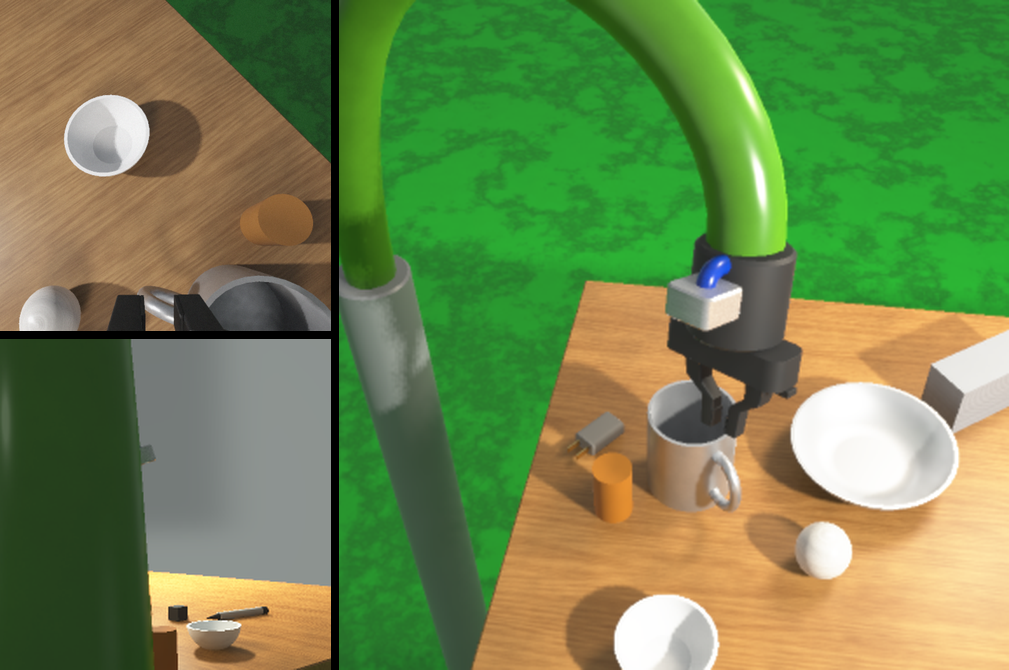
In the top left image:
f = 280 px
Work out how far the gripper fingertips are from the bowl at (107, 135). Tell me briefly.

About 19.6 cm.

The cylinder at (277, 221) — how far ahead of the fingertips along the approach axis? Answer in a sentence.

The cylinder at (277, 221) is 7.5 cm ahead.

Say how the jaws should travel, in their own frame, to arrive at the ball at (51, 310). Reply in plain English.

7.2 cm left, 4.8 cm down and 9.3 cm forward, relative to the hand.

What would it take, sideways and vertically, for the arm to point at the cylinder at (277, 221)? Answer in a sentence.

Adjust 8.8 cm right and 2.2 cm up.

